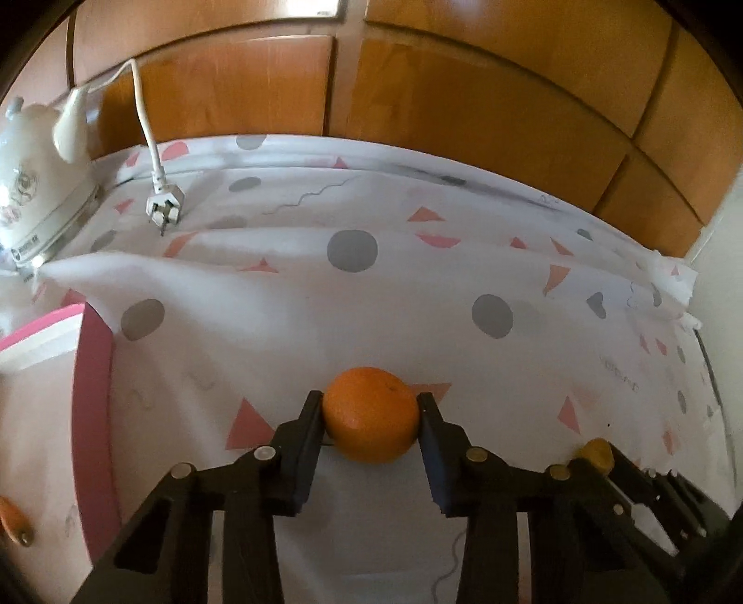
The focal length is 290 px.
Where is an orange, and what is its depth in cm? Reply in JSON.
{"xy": [370, 410], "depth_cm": 9.5}
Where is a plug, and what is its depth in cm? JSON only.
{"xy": [166, 204], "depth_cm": 16.6}
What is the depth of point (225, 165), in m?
0.228
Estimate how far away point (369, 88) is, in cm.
21.0
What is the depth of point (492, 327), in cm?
17.0
